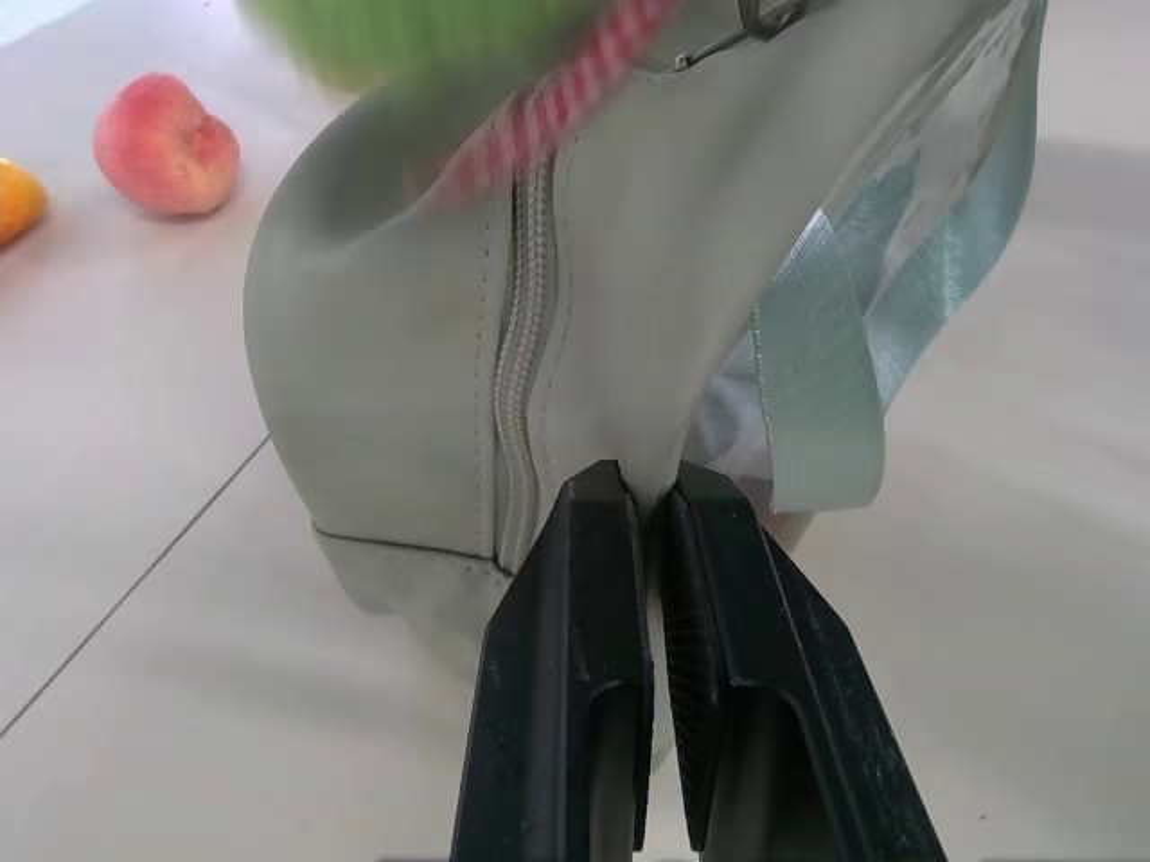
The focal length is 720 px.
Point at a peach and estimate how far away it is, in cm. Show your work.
Pixel: (168, 148)
Endpoints: (125, 196), (207, 111)
Apparent span = sqrt((207 - 125)^2 + (196 - 111)^2) = 118 px
Physical span ≈ 5.5 cm
Depth = focal length * physical span / apparent span = 720 * 5.5 / 118 = 33.6 cm
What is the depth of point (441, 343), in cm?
11.3
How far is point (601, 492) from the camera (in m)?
0.084
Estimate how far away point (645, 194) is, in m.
0.092
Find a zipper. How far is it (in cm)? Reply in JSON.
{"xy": [523, 342], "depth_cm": 10.7}
